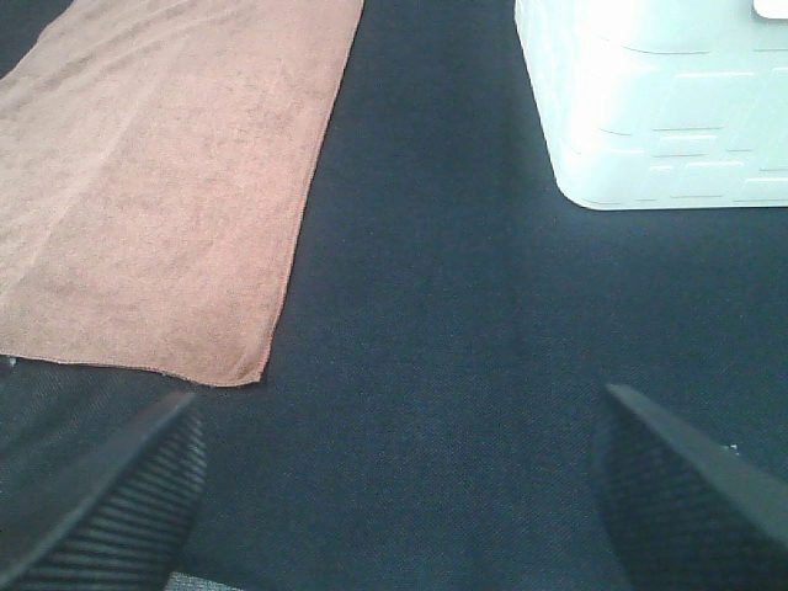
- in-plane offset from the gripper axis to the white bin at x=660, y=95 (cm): 17.4 right, then 3.8 up
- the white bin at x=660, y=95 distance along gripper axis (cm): 30.0
